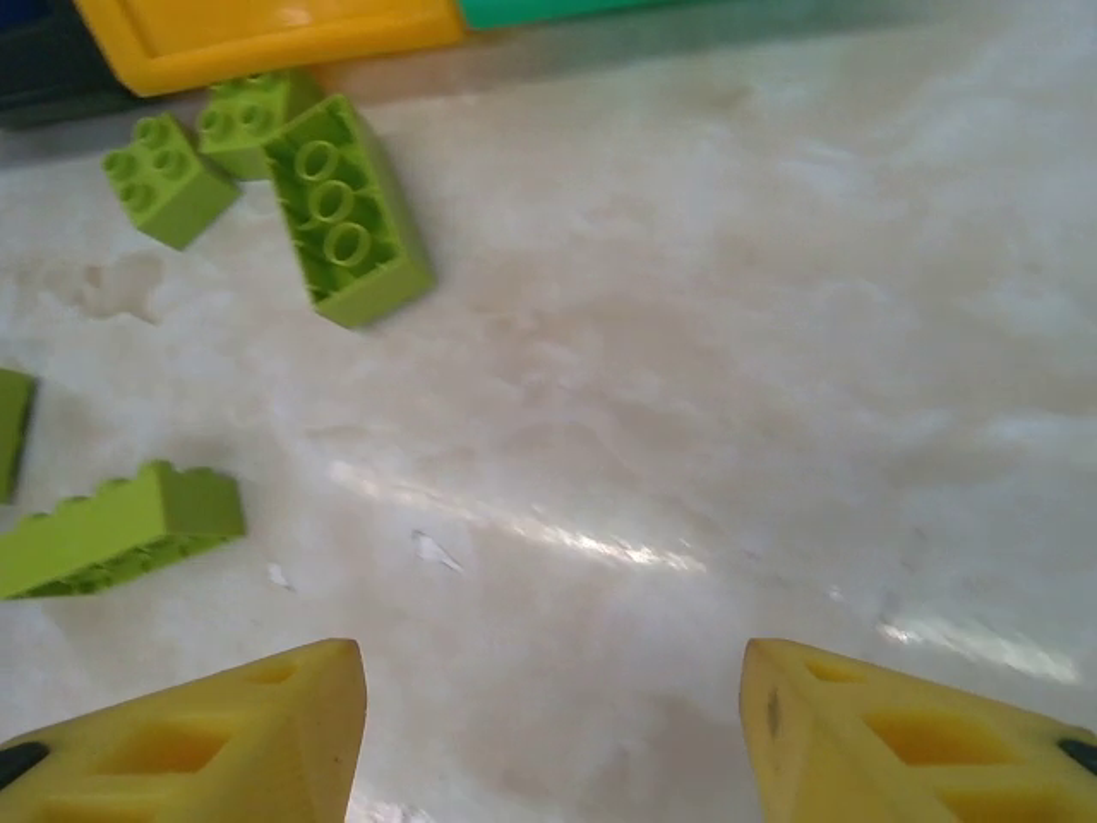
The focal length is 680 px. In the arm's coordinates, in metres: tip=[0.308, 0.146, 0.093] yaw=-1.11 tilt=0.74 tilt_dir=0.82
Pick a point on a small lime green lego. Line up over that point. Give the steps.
Small lime green lego: pixel (348, 215)
Going straight down, the gripper lands at: (651, 630)
Offset right in the picture ≈ -0.079 m
Offset up in the picture ≈ 0.117 m
Picture right, in the arm's axes = (cos(yaw), sin(yaw)) = (cos(-1.11), sin(-1.11)) = (0.445, -0.896)
Picture up, in the arm's axes = (-sin(yaw), cos(yaw)) = (0.896, 0.445)
Move = offset right × picture right + offset up × picture up = -0.079 × (0.445, -0.896) + 0.117 × (0.896, 0.445) = (0.070, 0.123) m
Goal = tip + move = (0.308, 0.146) + (0.070, 0.123) = (0.378, 0.269) m
Distance to move = √(0.070² + 0.123²) = 0.142 m
Already lined up (within 0.02 m)? 0.142 ≥ 0.02, so no
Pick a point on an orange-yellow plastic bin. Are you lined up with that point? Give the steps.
Orange-yellow plastic bin: pixel (165, 47)
Going straight down, the gripper lands at: (651, 630)
Offset right in the picture ≈ -0.136 m
Offset up in the picture ≈ 0.175 m
Picture right, in the arm's axes = (cos(yaw), sin(yaw)) = (cos(-1.11), sin(-1.11)) = (0.445, -0.896)
Picture up, in the arm's axes = (-sin(yaw), cos(yaw)) = (0.896, 0.445)
Move = offset right × picture right + offset up × picture up = -0.136 × (0.445, -0.896) + 0.175 × (0.896, 0.445) = (0.096, 0.200) m
Goal = tip + move = (0.308, 0.146) + (0.096, 0.200) = (0.404, 0.346) m
Distance to move = √(0.096² + 0.200²) = 0.222 m
Lined up (within 0.02 m)? 0.222 ≥ 0.02, so no
